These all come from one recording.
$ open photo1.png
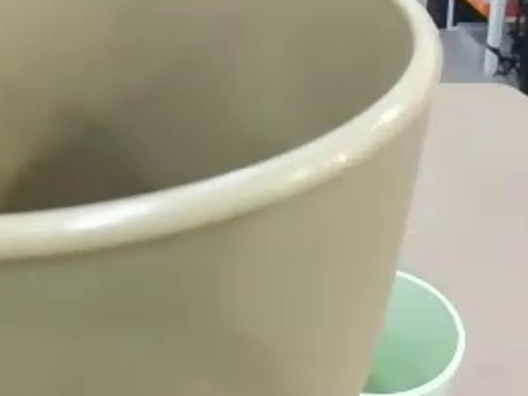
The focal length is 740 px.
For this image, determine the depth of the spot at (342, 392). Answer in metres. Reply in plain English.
It's about 0.084 m away.

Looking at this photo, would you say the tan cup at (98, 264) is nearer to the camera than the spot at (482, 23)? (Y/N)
Y

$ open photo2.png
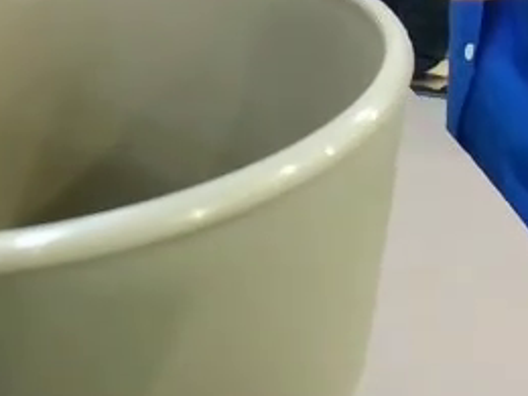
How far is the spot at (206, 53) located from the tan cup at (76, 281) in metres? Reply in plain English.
About 0.067 m apart.

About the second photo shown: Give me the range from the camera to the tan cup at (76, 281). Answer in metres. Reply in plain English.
Depth: 0.056 m.

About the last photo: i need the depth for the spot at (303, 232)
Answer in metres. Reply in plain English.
It's about 0.064 m away.

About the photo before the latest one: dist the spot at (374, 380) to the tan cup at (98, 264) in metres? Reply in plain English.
Somewhere around 0.362 m.

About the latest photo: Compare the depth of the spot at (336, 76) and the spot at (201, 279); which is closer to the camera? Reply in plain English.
The spot at (201, 279).

